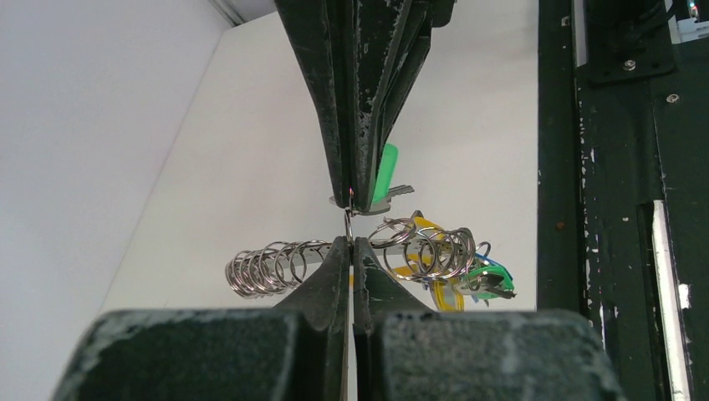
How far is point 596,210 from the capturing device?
0.331 meters

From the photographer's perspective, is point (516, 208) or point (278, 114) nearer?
point (516, 208)

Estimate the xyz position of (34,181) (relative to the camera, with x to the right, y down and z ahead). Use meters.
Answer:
(-0.510, -0.035, 0.564)

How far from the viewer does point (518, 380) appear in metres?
0.030

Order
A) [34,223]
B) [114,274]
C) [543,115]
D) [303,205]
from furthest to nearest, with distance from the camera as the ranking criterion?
[114,274], [34,223], [303,205], [543,115]

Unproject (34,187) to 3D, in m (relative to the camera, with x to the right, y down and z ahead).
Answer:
(-0.510, -0.025, 0.564)

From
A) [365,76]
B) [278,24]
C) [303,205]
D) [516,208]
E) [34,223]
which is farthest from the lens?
[278,24]

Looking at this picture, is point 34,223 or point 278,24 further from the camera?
point 278,24

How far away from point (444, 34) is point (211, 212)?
1.518 feet

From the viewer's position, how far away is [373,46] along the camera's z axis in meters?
0.103

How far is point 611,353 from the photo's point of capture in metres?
0.283

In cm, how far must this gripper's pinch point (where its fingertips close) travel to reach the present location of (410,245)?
2.6

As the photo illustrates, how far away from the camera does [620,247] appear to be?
310mm

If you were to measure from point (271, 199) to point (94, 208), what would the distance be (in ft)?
1.142

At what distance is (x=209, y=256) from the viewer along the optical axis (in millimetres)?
562

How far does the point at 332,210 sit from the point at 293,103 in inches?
9.61

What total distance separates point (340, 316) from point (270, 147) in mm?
560

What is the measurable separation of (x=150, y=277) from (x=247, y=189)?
23.1 cm

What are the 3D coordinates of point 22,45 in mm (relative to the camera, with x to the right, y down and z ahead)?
(-519, -245, 555)

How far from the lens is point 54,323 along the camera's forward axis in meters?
0.585

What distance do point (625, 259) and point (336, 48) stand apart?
32.2 cm

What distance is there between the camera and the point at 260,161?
601 millimetres

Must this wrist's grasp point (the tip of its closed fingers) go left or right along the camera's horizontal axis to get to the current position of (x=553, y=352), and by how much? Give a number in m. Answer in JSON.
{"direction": "right", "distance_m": 0.019}

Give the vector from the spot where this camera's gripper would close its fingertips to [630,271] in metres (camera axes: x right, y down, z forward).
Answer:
(0.232, 0.040, 0.150)

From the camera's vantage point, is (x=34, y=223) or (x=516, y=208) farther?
(x=34, y=223)

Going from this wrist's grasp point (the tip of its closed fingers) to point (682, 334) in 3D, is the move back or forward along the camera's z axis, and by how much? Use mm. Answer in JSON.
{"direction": "forward", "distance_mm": 118}

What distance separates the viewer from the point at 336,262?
0.374 ft
